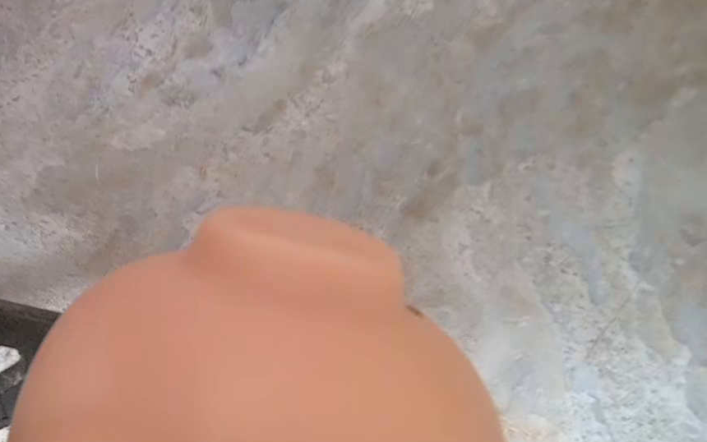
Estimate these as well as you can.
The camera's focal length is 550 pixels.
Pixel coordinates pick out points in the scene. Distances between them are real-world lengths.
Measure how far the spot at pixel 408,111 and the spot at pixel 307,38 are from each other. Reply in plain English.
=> The real-world distance between the spot at pixel 408,111 and the spot at pixel 307,38 is approximately 3.6 centimeters.
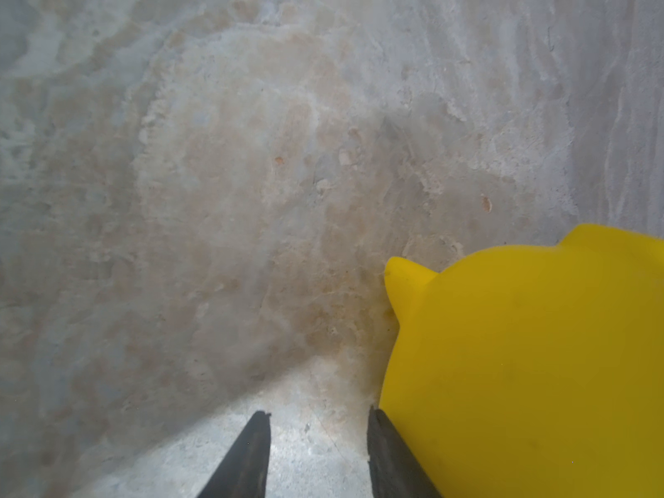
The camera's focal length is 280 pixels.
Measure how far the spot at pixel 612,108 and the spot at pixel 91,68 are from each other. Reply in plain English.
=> The real-world distance between the spot at pixel 612,108 and the spot at pixel 91,68 is approximately 31.5 centimeters.
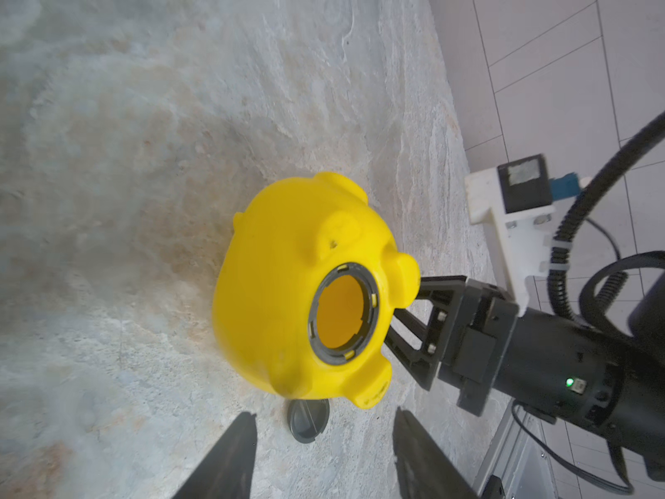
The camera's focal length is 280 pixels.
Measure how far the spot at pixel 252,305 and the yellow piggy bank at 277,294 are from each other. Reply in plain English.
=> The real-world distance between the spot at pixel 252,305 and the yellow piggy bank at 277,294 is approximately 1.4 centimeters.
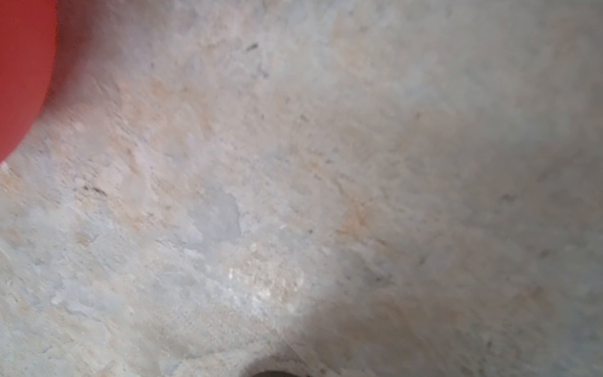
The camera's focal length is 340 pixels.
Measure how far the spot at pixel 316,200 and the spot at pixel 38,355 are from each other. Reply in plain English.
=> The real-world distance between the spot at pixel 316,200 and the spot at pixel 38,355 is approximately 13.0 centimeters.
